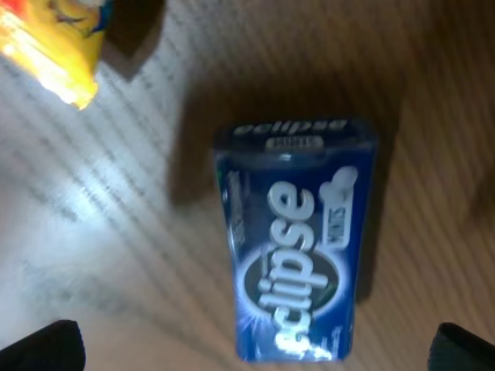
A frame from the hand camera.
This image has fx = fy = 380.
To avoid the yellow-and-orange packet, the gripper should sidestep right.
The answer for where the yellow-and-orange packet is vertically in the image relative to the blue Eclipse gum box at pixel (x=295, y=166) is up.
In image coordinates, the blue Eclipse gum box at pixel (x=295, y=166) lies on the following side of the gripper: right.
